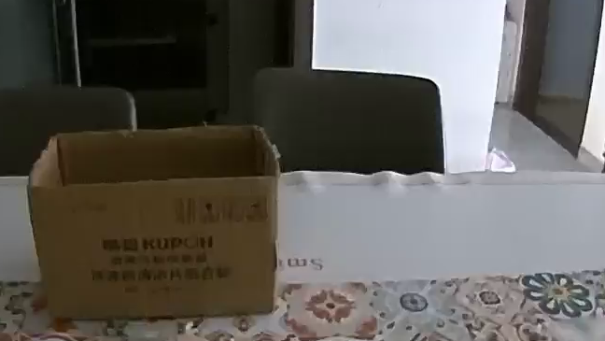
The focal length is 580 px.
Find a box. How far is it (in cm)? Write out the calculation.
Position in the image: (150, 223)
Endpoints: (32, 224), (277, 220)
Span in pixels = √((277 − 32)² + (224 − 220)²) = 245 px
Actual span ≈ 22.7 cm
Distance = focal length × actual span ÷ span in pixels = 580 × 22.7 ÷ 245 = 53.7 cm
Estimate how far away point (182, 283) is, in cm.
55.2
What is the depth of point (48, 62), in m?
1.73
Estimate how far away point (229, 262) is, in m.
0.55
